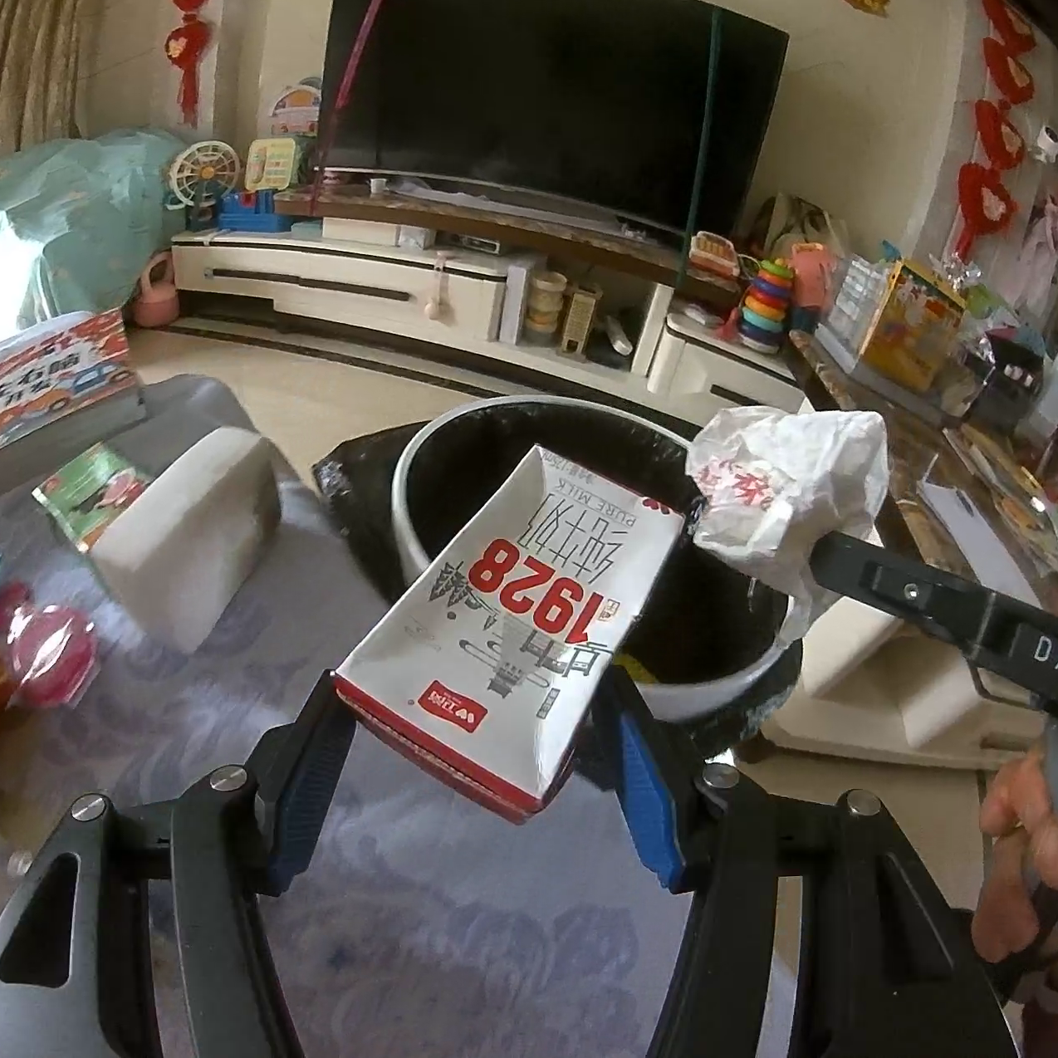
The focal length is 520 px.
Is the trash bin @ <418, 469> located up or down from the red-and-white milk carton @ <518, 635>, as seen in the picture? up
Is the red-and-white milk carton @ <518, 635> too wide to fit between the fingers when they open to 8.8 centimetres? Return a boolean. false
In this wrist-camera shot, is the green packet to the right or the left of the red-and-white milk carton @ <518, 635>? left
